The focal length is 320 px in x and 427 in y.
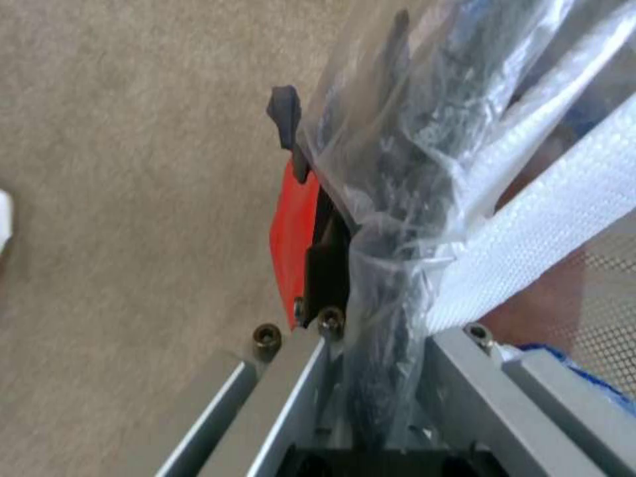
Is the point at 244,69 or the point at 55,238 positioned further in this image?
the point at 244,69

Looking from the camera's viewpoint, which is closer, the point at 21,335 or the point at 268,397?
the point at 268,397

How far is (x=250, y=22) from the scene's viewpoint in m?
0.468

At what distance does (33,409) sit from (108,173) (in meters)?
0.212

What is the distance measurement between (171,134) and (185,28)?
0.378ft

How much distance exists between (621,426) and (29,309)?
0.486 meters

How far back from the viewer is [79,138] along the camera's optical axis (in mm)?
388

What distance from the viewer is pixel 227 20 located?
0.457 meters

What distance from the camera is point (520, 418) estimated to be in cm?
6.5

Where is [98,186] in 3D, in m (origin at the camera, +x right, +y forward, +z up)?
(-0.264, 0.388, 0.047)

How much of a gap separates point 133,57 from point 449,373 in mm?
473

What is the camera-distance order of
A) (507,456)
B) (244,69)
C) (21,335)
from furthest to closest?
(244,69)
(21,335)
(507,456)

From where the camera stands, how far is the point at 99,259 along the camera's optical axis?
381 millimetres

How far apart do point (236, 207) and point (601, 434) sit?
41.2 centimetres

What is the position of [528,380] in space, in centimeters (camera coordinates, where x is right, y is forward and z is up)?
(5.1, 7.7, -2.5)

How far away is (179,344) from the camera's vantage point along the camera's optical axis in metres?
0.402

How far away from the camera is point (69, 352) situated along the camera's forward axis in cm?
36.7

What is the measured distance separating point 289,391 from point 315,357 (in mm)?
12

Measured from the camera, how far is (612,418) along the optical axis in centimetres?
6.6

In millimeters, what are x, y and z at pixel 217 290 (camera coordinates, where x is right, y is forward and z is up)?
(-129, 421, -51)

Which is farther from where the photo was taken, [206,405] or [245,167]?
[245,167]

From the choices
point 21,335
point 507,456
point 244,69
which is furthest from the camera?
point 244,69

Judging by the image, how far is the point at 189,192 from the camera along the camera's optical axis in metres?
0.419
